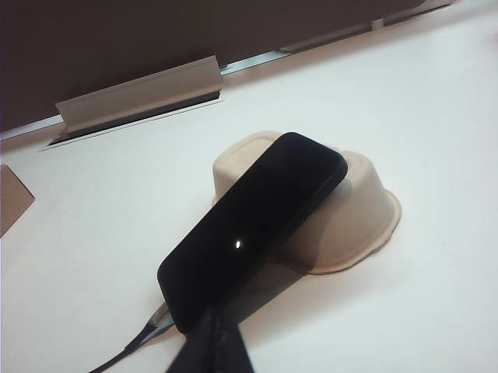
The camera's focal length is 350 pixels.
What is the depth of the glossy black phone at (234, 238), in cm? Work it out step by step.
True size ≈ 16.2 cm
Endpoints: (169, 309), (322, 145)
Size in pixels = √((322 - 169)² + (309 - 145)²) = 224 px
Distance = focal length · true size / size in pixels = 350 · 16.2 / 224 = 25.3 cm
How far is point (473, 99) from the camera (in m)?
0.406
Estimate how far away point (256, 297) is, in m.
0.267
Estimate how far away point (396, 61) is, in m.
0.564
